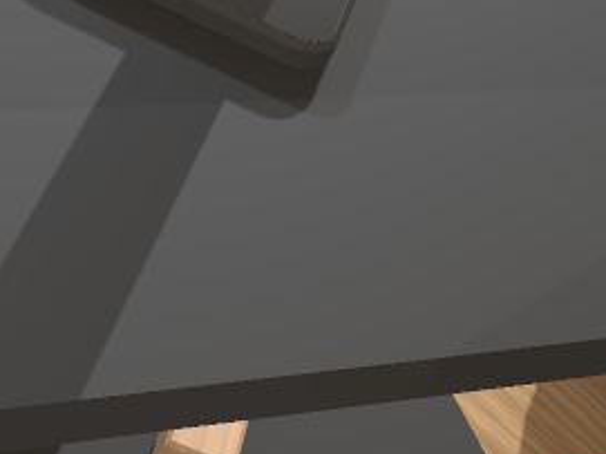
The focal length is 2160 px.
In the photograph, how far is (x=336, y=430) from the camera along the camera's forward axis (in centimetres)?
65.9

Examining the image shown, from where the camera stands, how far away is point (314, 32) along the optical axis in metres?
0.479

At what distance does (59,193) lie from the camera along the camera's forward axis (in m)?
0.427

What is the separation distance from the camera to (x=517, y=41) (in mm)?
520
